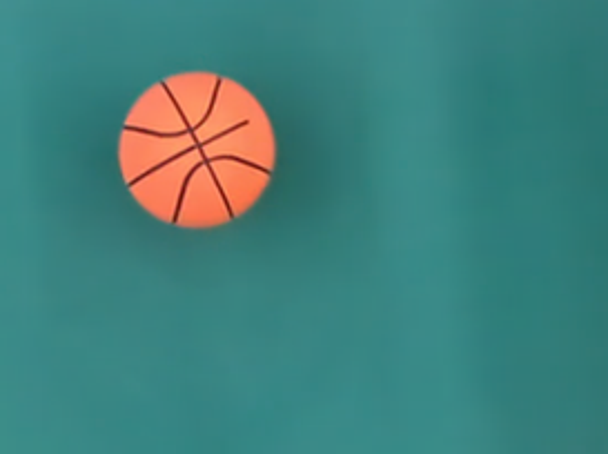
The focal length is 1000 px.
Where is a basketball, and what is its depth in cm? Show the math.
Location: (197, 141)
Edges: (142, 95), (251, 204)
Size in the image = √((251 - 142)² + (204 - 95)²) = 154 px
True size ≈ 5.8 cm
Distance = focal length · true size / size in the image = 1000 · 5.8 / 154 = 37.7 cm
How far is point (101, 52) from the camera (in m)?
0.423
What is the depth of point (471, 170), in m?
0.427
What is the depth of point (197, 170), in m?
0.373
